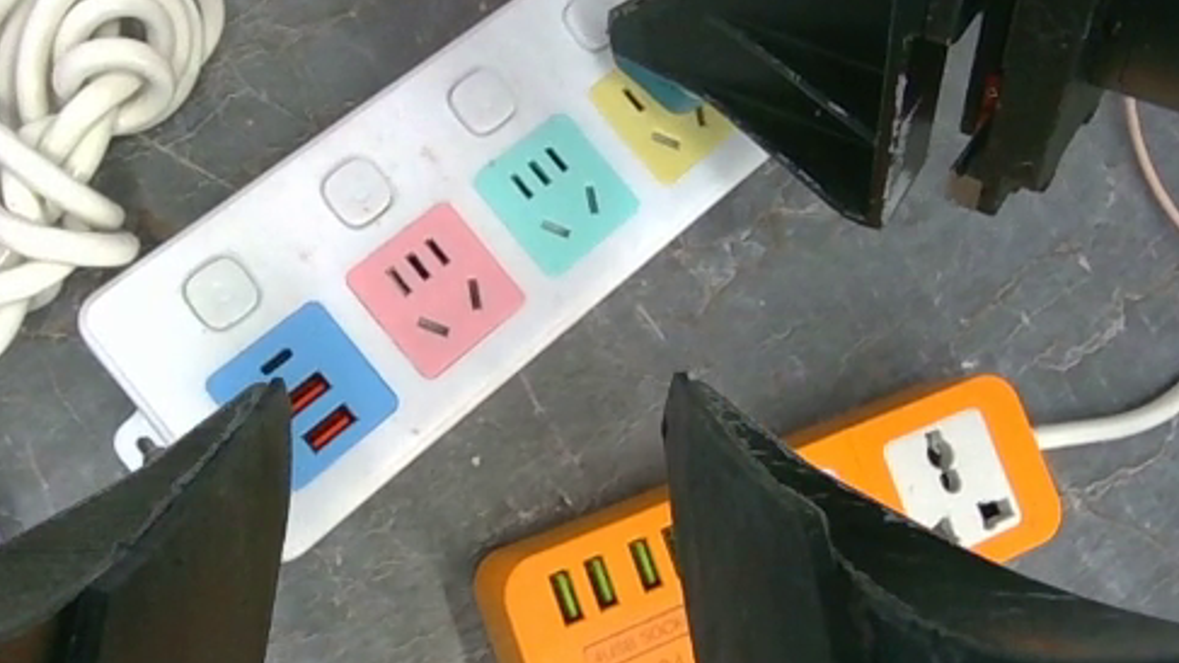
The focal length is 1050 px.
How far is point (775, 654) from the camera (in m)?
0.09
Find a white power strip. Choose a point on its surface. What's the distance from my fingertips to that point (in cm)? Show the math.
Where the fingertips would meet: pixel (479, 409), depth ≈ 14.9 cm
White power strip: pixel (388, 274), depth ≈ 26.1 cm
Forward = object depth − fingertip depth = 26.1 − 14.9 = 11.2 cm
Right of the fingertips ≈ -2.4 cm
Down from the fingertips ≈ -2.0 cm
Distance = √(forward² + right² + down²) = √(11.2² + (-2.4)² + (-2.0)²) = 11.6 cm
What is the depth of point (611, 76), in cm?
28.7
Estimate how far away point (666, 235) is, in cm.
28.1
